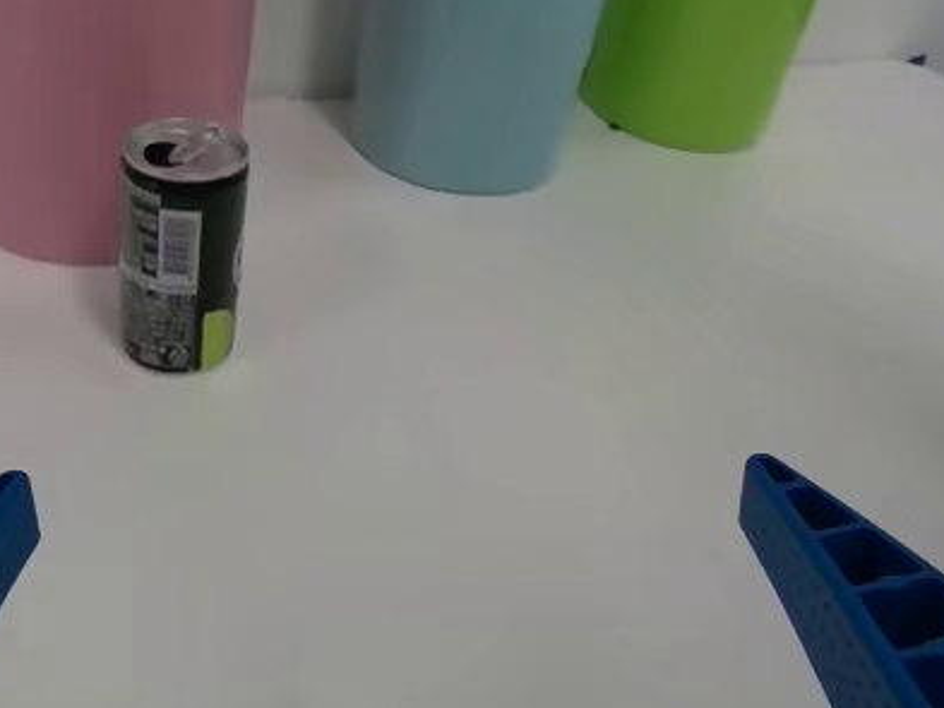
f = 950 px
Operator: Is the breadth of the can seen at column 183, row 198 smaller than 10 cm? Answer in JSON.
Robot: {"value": true}
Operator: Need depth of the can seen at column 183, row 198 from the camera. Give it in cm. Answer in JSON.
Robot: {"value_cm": 37.6}
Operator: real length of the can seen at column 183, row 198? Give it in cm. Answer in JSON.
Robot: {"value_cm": 11.0}
